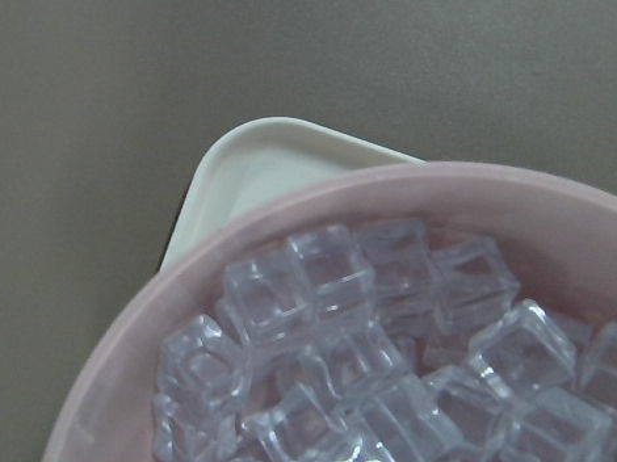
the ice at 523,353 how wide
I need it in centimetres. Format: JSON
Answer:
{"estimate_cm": 2.6}
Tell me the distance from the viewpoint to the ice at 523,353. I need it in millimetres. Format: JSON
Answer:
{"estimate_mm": 180}
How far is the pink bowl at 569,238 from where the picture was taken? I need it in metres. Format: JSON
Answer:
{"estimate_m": 0.166}
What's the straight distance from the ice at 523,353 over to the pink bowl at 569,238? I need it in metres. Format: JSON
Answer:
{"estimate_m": 0.039}
